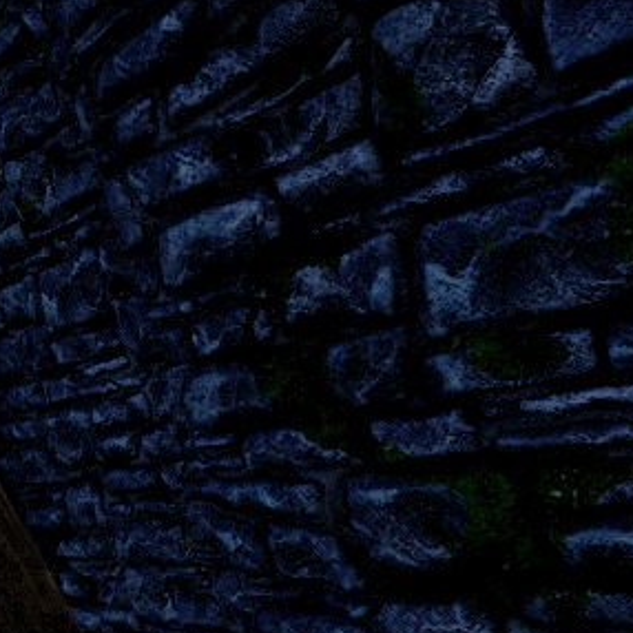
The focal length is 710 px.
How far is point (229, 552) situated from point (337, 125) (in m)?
2.72

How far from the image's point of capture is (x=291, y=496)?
3.97m

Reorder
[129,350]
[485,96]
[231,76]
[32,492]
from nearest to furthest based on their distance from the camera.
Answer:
[485,96], [231,76], [129,350], [32,492]

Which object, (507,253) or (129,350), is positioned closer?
(507,253)

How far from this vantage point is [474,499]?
318 cm

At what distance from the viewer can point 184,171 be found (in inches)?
157

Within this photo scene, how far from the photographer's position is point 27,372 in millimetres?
5633

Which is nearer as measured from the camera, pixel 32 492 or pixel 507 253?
pixel 507 253

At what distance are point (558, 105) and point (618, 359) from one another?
1.00 m

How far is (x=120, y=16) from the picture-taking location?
4047mm

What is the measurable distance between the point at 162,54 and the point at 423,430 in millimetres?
2385

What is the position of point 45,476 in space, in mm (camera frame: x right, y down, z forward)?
(-2183, 1322, 5698)

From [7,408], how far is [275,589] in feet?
9.61

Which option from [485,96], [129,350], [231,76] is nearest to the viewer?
[485,96]

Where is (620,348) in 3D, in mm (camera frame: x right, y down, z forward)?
(1189, 137, 2722)

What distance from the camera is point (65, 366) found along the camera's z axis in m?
5.26

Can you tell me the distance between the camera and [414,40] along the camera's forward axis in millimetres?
3009

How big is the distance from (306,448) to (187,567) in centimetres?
169

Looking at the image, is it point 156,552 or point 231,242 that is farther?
point 156,552

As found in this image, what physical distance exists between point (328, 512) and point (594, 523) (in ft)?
4.62

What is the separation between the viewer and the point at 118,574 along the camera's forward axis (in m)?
5.35

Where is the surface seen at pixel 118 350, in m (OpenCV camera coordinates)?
(-1.37, 0.27, 4.97)

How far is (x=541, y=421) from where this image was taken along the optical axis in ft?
9.81
